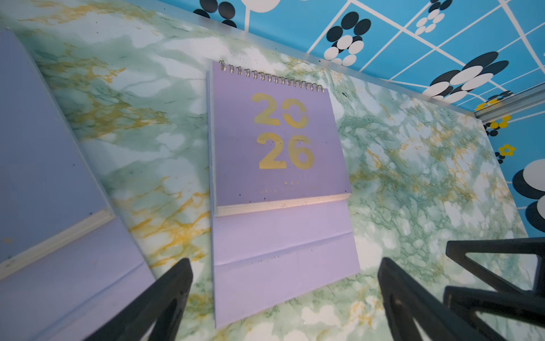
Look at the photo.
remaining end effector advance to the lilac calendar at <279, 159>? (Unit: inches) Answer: 4.4 inches
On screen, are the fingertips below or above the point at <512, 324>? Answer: Above
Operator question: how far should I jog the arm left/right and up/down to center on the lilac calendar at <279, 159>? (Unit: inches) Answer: Left by 0.1 inches, then up by 0.0 inches
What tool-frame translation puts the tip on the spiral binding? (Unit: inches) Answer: Left by 0.9 inches, then up by 2.7 inches, then forward by 6.8 inches
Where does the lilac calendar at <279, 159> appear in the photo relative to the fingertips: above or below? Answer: Above
